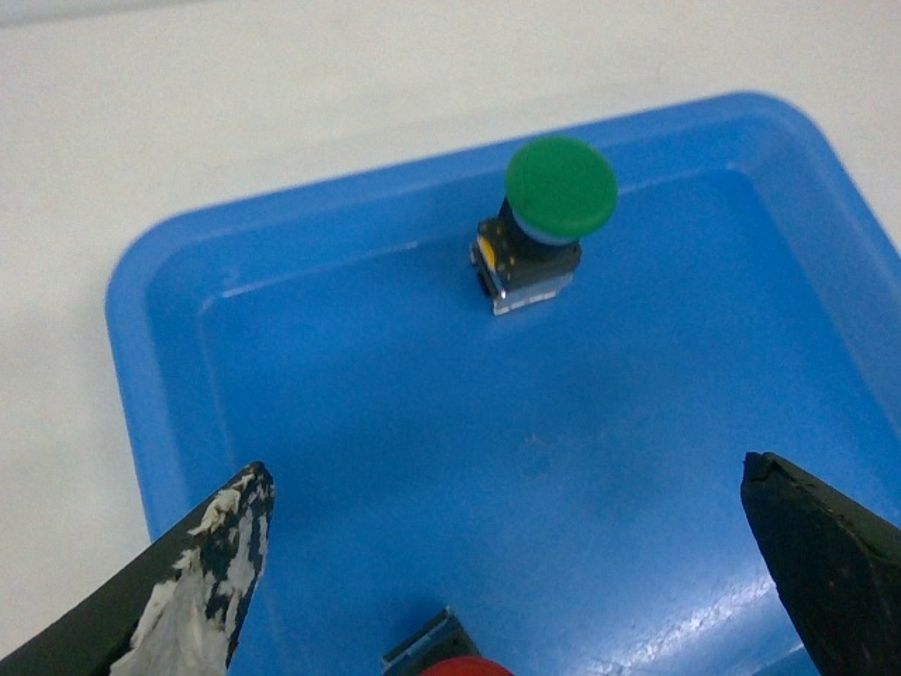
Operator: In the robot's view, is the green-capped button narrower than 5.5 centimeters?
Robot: yes
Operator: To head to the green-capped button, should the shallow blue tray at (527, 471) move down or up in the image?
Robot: up
